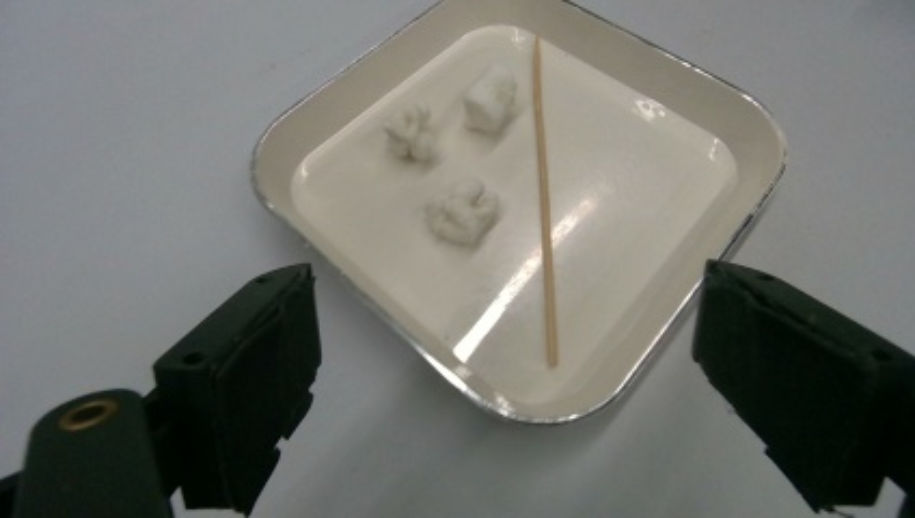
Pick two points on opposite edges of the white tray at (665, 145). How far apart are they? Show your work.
True size ≈ 14.9 cm
Edge pixels: (361, 60), (683, 303)
Size in the image = sqrt((683 - 361)^2 + (303 - 60)^2) = 403 px
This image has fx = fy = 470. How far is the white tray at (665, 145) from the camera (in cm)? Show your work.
Depth = focal length * true size / size in the image = 470 * 14.9 / 403 = 17.4 cm
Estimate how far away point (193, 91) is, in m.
0.207
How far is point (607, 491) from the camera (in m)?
0.132
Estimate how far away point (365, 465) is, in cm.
13.6
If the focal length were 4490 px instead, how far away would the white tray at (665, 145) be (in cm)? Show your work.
Depth = focal length * true size / size in the image = 4490 * 14.9 / 403 = 166.0 cm
